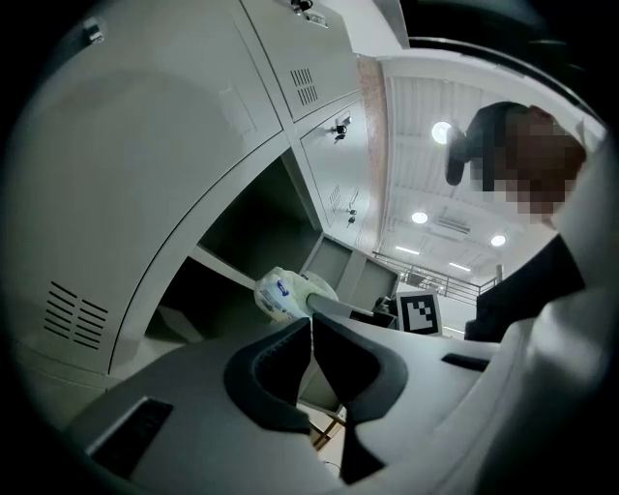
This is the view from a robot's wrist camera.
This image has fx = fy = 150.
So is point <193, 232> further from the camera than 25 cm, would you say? nope
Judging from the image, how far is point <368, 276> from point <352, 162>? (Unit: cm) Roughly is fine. 38 cm
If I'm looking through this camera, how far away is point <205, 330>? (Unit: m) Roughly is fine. 0.34 m
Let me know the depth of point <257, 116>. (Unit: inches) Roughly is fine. 6 in
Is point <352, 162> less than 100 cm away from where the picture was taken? yep
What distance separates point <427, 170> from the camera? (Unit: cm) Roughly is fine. 288 cm
